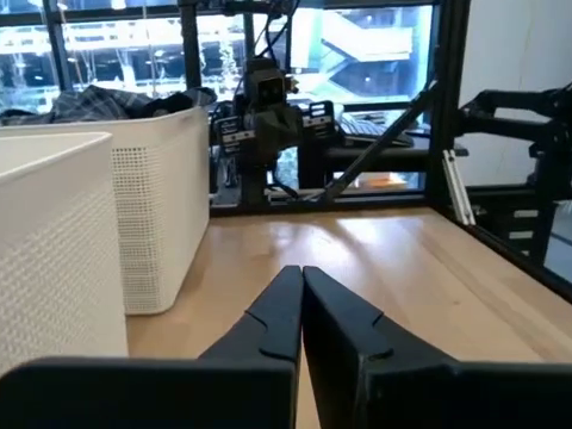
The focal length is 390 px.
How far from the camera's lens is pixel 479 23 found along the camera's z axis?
2811 mm

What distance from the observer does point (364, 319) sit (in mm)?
73

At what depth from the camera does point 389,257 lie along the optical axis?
0.583 metres

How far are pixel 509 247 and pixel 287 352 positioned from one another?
646 mm

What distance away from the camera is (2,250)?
0.463ft

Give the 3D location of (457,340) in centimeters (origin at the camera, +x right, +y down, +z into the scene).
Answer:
(17.0, 12.6, 39.8)

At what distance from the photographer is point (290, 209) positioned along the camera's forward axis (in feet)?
2.593

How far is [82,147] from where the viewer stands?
0.670ft

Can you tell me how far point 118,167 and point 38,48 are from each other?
127.93 inches

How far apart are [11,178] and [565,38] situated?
3.639m

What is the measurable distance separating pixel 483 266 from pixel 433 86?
1.221 ft

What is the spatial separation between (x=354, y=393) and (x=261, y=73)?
596 mm

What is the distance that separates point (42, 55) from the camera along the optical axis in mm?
2828

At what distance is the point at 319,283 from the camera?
9.2 cm

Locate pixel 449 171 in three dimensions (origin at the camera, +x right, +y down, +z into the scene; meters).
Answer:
(0.312, -0.083, 0.765)

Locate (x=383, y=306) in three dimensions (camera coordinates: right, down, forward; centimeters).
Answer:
(11.2, 10.8, 45.8)

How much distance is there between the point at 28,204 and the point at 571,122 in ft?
3.024

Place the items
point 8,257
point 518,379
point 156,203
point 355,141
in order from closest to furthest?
point 518,379 < point 8,257 < point 156,203 < point 355,141

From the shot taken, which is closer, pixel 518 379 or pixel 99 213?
pixel 518 379

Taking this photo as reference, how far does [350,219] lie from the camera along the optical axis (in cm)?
75.0

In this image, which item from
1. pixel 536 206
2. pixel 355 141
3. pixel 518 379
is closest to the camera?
pixel 518 379

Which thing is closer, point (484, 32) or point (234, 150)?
point (234, 150)
